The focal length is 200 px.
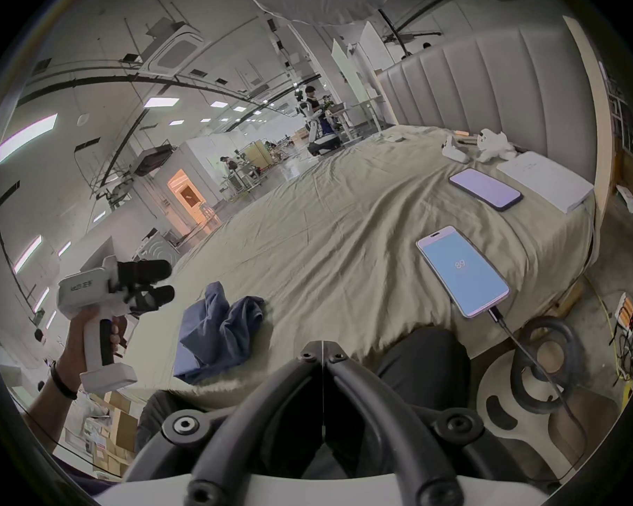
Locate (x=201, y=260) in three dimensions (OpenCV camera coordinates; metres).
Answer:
(-0.591, 0.037, 0.908)

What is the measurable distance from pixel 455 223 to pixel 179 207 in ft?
28.328

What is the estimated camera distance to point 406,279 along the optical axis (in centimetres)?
25.8

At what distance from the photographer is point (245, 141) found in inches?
255.15

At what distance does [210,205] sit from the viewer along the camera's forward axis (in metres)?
6.736

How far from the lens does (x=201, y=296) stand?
575 millimetres

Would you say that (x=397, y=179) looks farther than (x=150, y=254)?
No

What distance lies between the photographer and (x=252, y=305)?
0.351 metres

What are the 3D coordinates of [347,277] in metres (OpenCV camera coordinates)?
(0.052, 0.041, 0.321)

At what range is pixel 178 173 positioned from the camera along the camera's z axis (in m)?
6.023

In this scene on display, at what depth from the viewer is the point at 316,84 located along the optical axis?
5.418 m

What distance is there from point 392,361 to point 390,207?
0.325 meters

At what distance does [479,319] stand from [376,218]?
0.930 ft

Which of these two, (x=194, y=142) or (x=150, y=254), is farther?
(x=194, y=142)

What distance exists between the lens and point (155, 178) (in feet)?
19.139

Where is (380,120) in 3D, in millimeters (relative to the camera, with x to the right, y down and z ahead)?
(1390, -2964, 3650)

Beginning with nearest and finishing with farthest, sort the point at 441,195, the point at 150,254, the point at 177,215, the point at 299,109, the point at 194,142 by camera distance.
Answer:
the point at 441,195, the point at 150,254, the point at 299,109, the point at 194,142, the point at 177,215

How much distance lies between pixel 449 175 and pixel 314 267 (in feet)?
1.255

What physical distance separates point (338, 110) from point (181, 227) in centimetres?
688.1

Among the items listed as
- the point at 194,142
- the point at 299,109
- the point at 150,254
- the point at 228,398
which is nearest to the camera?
the point at 228,398

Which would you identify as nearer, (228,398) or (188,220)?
(228,398)

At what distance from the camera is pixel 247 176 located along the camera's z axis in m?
5.737

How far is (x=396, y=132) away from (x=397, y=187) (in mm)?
646
